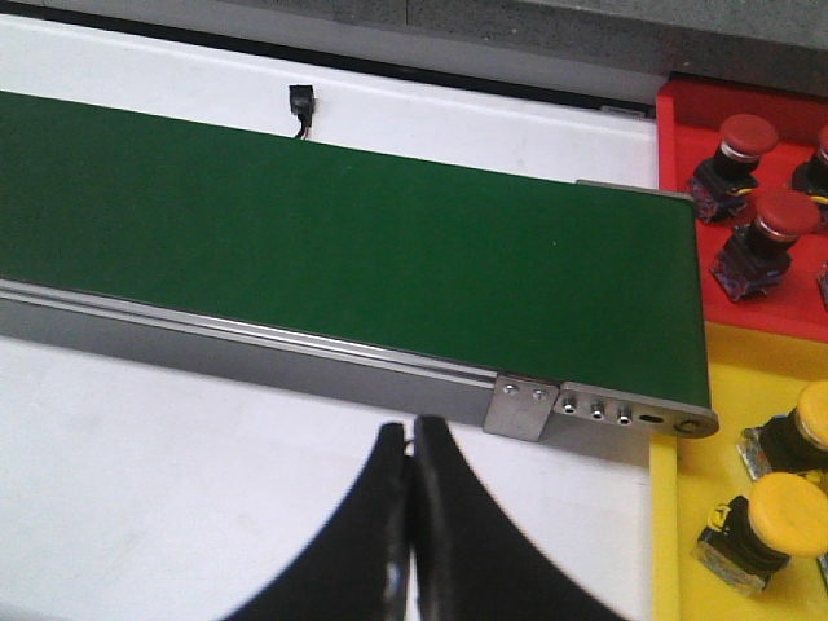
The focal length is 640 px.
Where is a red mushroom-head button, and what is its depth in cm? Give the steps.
Pixel: (748, 135)
Edges: (726, 119), (772, 149)
Span in pixels = sqrt((772 - 726)^2 + (149 - 119)^2) = 55 px
Physical span: about 3.6 cm
Depth = focal length * physical span / span in pixels = 640 * 3.6 / 55 = 41.9 cm
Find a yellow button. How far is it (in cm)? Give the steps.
Pixel: (789, 507)
Edges: (787, 474), (787, 554)
Span in pixels = 554 - 474 = 80 px
Physical span: about 3.6 cm
Depth = focal length * physical span / span in pixels = 640 * 3.6 / 80 = 28.8 cm
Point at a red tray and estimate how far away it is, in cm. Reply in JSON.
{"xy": [691, 106], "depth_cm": 53.9}
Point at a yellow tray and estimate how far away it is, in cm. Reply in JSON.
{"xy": [760, 369], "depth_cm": 41.1}
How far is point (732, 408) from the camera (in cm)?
39.7
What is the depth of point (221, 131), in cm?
43.4
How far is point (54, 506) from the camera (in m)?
0.352
